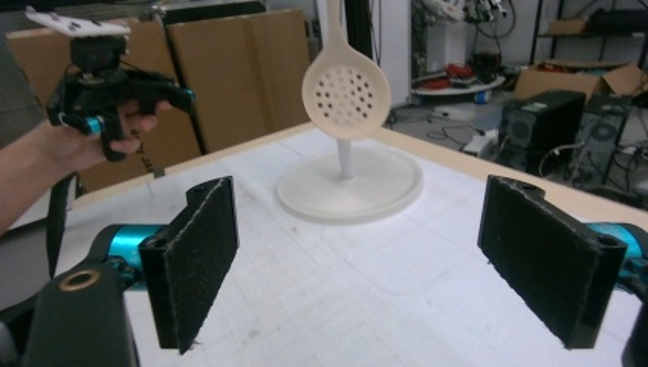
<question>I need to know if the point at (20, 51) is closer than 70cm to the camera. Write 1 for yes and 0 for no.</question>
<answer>0</answer>
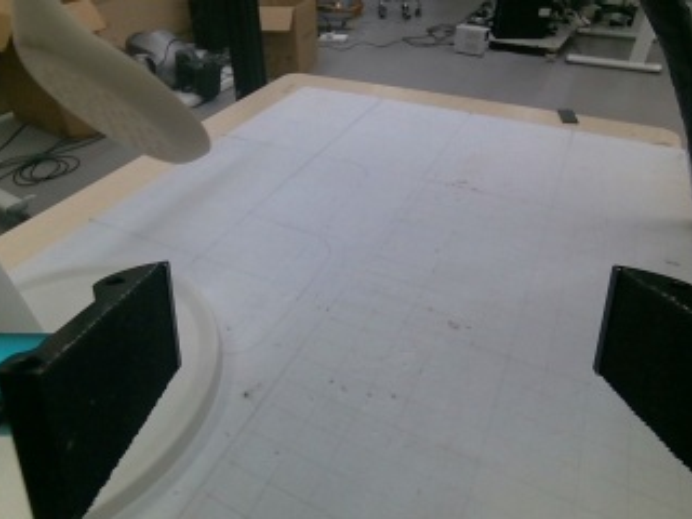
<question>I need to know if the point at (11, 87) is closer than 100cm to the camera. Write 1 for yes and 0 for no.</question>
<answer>0</answer>
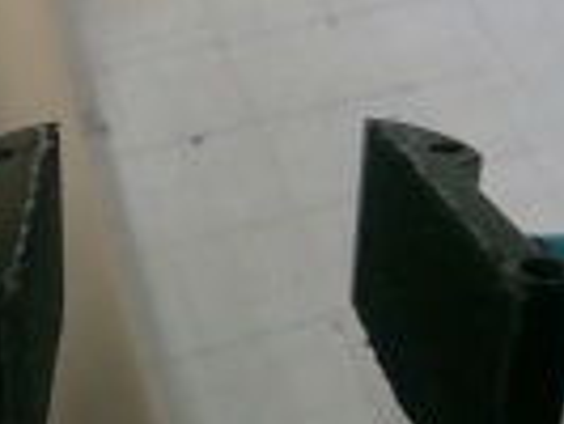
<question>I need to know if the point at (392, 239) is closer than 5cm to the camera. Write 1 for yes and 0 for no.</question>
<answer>0</answer>
